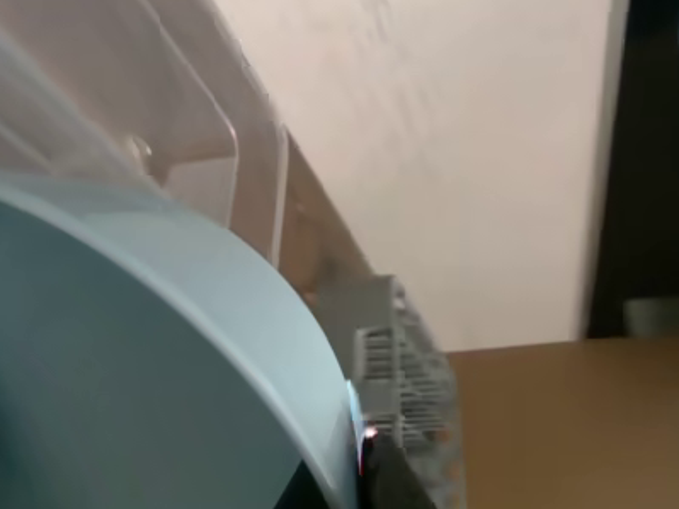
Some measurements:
- the spot at (477, 361) depth from viewpoint (cm): 129.5
- dist the spot at (524, 245) to the spot at (171, 172) (cm): 65.8
- deeper of the spot at (524, 245) and the spot at (99, 16): spot at (524, 245)
- the spot at (171, 172) depth (cm): 38.4
- distance camera to the spot at (463, 220) (cm): 82.8
- camera-nearest of the spot at (533, 154) and the spot at (353, 228): spot at (533, 154)
- est. distance the spot at (533, 154) to the spot at (353, 228) (cm): 29.0
- real distance the spot at (99, 16) to the spot at (477, 361) (cm): 112.8
